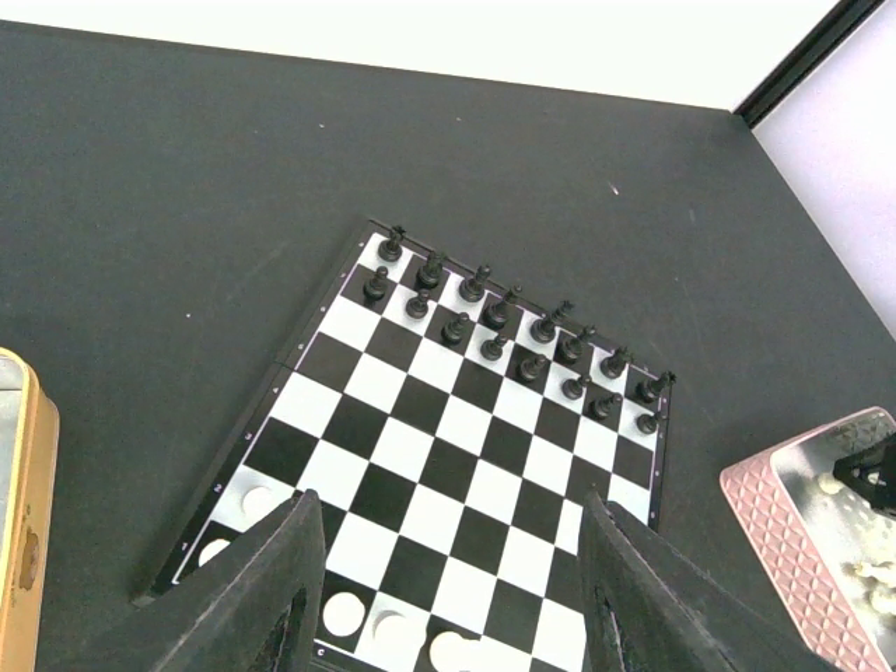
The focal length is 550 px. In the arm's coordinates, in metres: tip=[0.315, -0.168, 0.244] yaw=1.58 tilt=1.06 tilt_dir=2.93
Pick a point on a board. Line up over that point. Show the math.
Board: at (380, 497)
Where the gripper would land: (293, 630)
Offset right in the image: about 0.036 m
Offset up in the image: about 0.068 m
Image right, in the arm's axes = (cos(yaw), sin(yaw)) = (cos(1.58), sin(1.58)) = (-0.009, 1.000)
Image up, in the arm's axes = (-sin(yaw), cos(yaw)) = (-1.000, -0.009)
Move = offset right * image right + offset up * image up = 0.036 * (-0.009, 1.000) + 0.068 * (-1.000, -0.009) = (-0.068, 0.035) m
Goal = tip + move = (0.315, -0.168) + (-0.068, 0.035) = (0.247, -0.133) m
Length of the move = sqrt((-0.068)^2 + 0.035^2) = 0.076 m
Already lined up (within 0.02 m)? 0.076 >= 0.02, so no
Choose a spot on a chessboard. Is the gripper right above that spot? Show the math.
Chessboard: at (462, 462)
Where the gripper would land: (293, 630)
Offset right in the image: about 0.086 m
Offset up in the image: about 0.095 m
Image right, in the arm's axes = (cos(yaw), sin(yaw)) = (cos(1.58), sin(1.58)) = (-0.009, 1.000)
Image up, in the arm's axes = (-sin(yaw), cos(yaw)) = (-1.000, -0.009)
Move = offset right * image right + offset up * image up = 0.086 * (-0.009, 1.000) + 0.095 * (-1.000, -0.009) = (-0.096, 0.085) m
Goal = tip + move = (0.315, -0.168) + (-0.096, 0.085) = (0.219, -0.083) m
Length of the move = sqrt((-0.096)^2 + 0.085^2) = 0.128 m
Lined up (within 0.02 m)? 0.128 >= 0.02, so no
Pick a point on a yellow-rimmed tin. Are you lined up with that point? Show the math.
Yellow-rimmed tin: at (28, 517)
Where the gripper would land: (293, 630)
Offset right in the image: about -0.125 m
Offset up in the image: about 0.037 m
Image right, in the arm's axes = (cos(yaw), sin(yaw)) = (cos(1.58), sin(1.58)) = (-0.009, 1.000)
Image up, in the arm's axes = (-sin(yaw), cos(yaw)) = (-1.000, -0.009)
Move = offset right * image right + offset up * image up = -0.125 * (-0.009, 1.000) + 0.037 * (-1.000, -0.009) = (-0.036, -0.125) m
Goal = tip + move = (0.315, -0.168) + (-0.036, -0.125) = (0.279, -0.293) m
Length of the move = sqrt((-0.036)^2 + (-0.125)^2) = 0.130 m
Lined up (within 0.02 m)? 0.130 >= 0.02, so no
